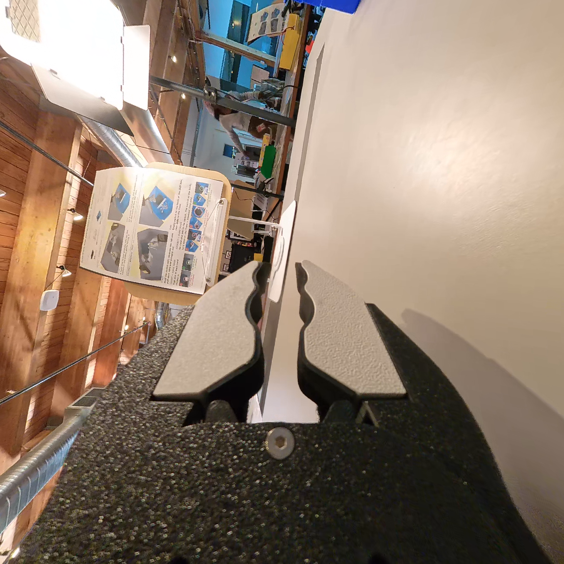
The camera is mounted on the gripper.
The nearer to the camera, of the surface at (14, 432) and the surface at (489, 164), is the surface at (489, 164).
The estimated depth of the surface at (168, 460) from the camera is 5 cm.
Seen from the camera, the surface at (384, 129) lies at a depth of 21 cm.
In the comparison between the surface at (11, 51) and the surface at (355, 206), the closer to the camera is the surface at (355, 206).
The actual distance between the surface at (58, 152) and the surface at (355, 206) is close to 406 cm.
